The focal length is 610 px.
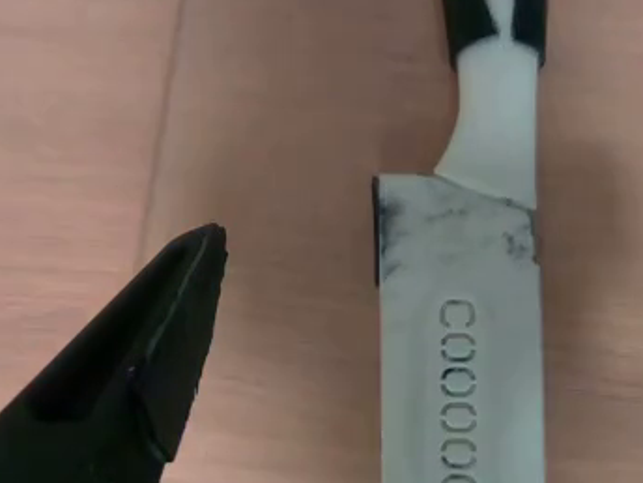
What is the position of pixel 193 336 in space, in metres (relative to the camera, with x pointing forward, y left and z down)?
(0.117, 0.023, 0.017)

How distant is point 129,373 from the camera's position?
0.10 metres

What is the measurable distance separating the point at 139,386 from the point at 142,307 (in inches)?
0.62

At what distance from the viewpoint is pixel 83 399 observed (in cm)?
9.5

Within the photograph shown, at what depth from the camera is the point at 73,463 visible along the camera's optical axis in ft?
0.26

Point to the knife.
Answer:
[471,360]

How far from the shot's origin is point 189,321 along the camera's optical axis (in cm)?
11.6

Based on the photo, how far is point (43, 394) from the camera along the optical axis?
0.09 metres

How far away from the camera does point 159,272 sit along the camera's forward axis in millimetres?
111

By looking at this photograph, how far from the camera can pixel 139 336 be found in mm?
103

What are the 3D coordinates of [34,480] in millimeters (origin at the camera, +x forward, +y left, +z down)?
(78, 34, 29)

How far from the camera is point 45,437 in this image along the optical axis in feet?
0.28
